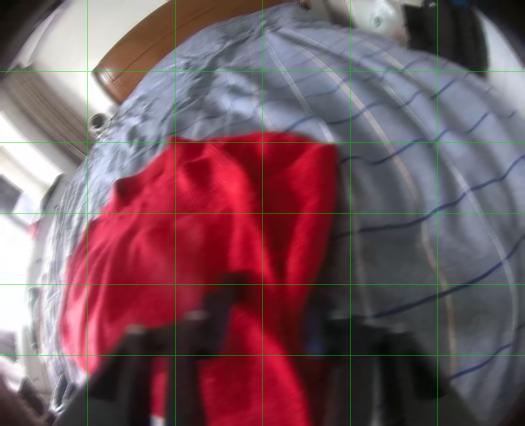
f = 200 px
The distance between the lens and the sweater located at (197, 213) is 14.7 cm.
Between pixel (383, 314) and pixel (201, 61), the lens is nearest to pixel (383, 314).
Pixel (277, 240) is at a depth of 11.4 cm.
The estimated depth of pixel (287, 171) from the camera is 13.1 cm.
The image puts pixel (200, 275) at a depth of 11.7 cm.
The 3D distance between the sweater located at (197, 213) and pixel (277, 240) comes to 6.9 cm.
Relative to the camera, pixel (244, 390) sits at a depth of 7.6 cm.
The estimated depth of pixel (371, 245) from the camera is 10.0 cm.
